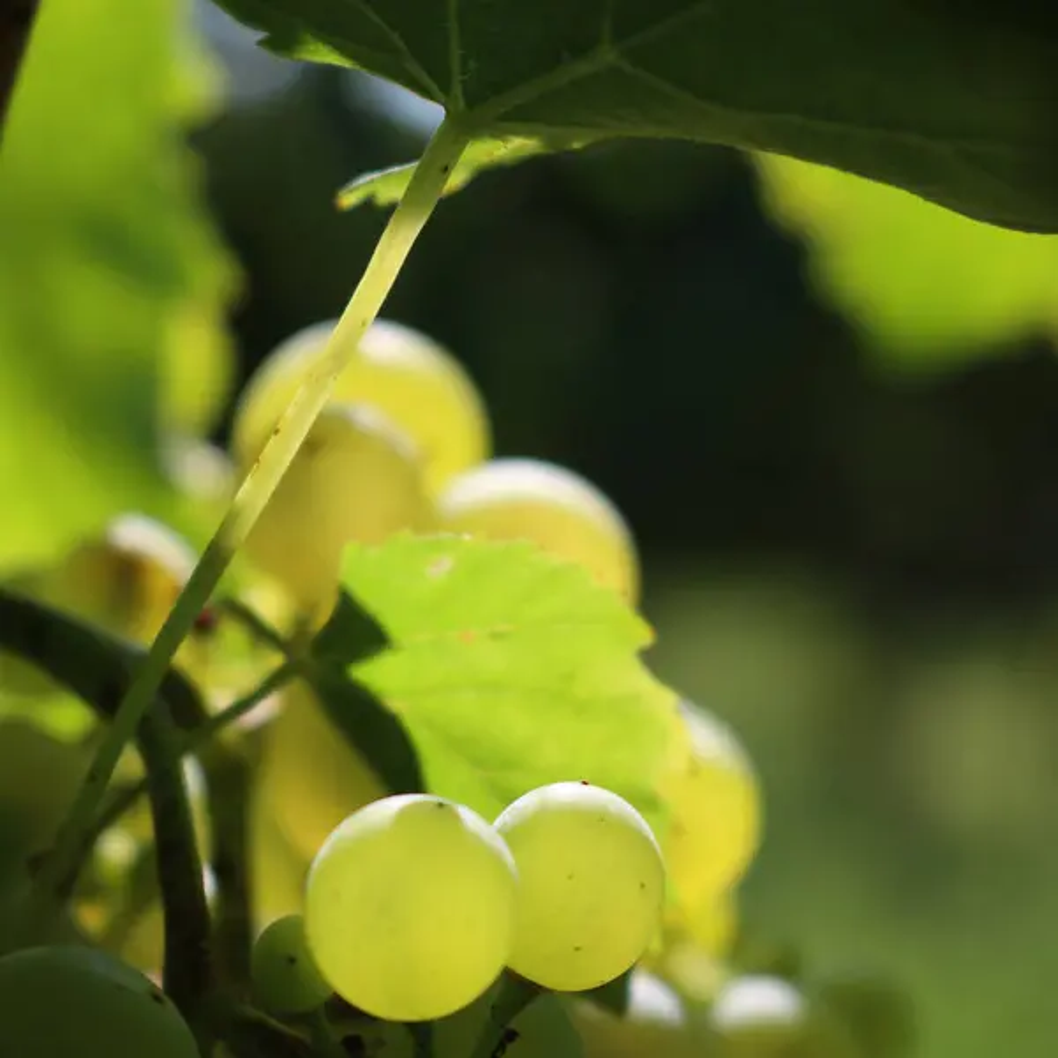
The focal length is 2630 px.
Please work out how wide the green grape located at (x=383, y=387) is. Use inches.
0.7 in.

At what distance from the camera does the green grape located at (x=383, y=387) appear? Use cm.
21.5 cm.

